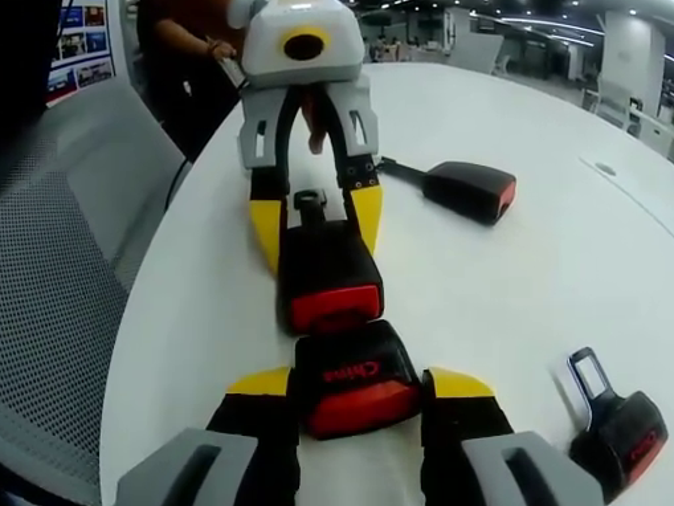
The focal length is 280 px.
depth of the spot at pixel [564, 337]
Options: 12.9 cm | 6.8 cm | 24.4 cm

12.9 cm

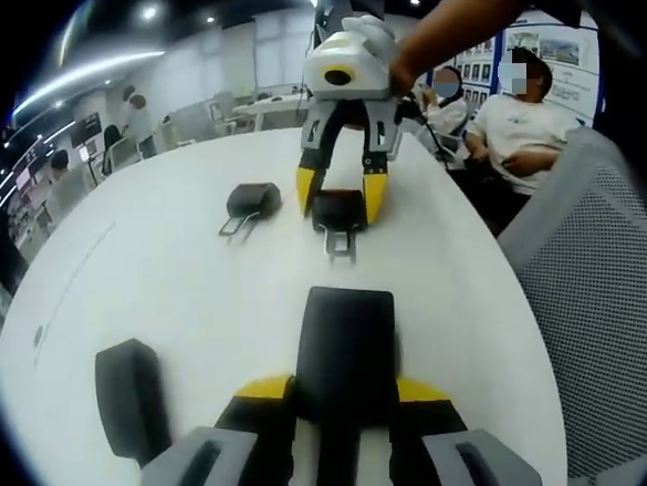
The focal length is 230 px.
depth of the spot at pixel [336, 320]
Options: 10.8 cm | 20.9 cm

10.8 cm

